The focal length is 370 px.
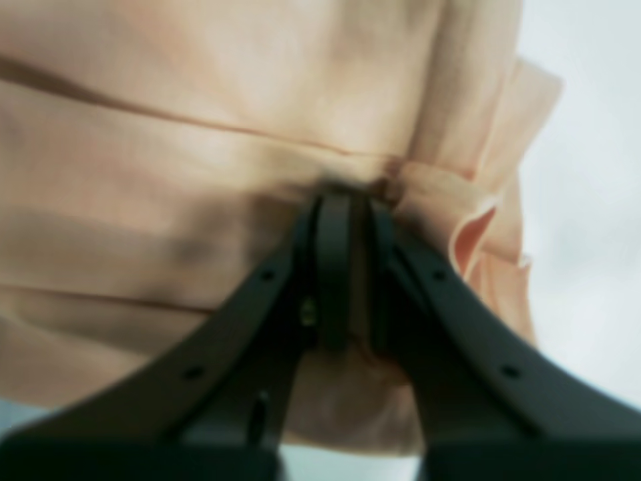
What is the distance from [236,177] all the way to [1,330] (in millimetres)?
82

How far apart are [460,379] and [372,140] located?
2.78 inches

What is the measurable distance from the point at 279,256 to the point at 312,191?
1.11 inches

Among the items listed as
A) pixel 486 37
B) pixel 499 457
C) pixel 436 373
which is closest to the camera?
pixel 499 457

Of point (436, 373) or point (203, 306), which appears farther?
point (203, 306)

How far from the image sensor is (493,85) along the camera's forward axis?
0.328ft

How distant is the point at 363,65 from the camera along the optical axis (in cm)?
10.2

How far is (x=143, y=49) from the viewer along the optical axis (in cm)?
10.1

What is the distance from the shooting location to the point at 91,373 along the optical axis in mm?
116

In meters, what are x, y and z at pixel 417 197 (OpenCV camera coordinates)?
(0.027, -0.012, 0.100)

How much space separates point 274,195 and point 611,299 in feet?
0.418

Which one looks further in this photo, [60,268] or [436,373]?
[60,268]

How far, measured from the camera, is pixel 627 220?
0.121 metres

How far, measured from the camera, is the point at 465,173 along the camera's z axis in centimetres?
10.5

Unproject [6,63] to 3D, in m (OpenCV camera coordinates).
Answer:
(-0.081, -0.046, 0.102)

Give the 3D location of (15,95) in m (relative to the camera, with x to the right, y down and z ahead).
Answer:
(-0.080, -0.038, 0.103)

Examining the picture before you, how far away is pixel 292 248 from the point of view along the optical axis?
9.1 centimetres

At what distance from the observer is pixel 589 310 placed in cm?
12.6

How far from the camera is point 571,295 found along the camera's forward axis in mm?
125

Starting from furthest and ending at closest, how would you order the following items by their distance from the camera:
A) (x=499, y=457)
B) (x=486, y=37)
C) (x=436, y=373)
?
(x=486, y=37)
(x=436, y=373)
(x=499, y=457)

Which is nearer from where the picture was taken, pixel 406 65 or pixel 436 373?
pixel 436 373

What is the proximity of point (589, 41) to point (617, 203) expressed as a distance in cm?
5.6

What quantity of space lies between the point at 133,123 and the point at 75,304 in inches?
2.24
